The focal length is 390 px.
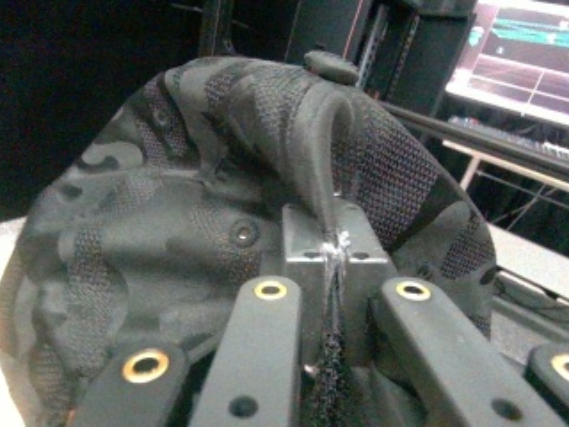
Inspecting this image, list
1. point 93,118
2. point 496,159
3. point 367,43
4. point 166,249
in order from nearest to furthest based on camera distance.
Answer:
point 166,249
point 496,159
point 93,118
point 367,43

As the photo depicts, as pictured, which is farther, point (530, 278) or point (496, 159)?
point (530, 278)

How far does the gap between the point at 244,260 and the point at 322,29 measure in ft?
5.65

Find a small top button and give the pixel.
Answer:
(331,63)

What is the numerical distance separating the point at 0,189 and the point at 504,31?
5.807 feet

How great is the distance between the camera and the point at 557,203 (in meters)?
1.73

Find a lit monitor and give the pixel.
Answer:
(562, 63)

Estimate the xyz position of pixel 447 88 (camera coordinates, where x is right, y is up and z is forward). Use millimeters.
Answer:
(639, 493, 1519)

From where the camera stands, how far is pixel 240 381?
2.21 inches

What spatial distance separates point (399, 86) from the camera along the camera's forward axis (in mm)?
1999

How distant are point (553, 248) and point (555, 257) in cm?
33.1

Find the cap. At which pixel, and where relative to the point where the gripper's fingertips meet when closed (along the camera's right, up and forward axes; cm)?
[242, 196], offset (-2.2, 1.2, 2.4)

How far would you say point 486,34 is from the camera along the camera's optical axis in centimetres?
138.9

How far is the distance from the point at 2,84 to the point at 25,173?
11.58 inches

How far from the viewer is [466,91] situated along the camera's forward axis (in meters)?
1.48

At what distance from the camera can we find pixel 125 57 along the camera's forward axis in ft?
4.27

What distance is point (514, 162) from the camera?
105.7 centimetres

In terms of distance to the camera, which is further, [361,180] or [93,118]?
[93,118]

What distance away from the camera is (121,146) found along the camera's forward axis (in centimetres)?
16.2

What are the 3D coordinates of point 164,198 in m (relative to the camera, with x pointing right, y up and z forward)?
(-0.044, 0.005, 0.140)
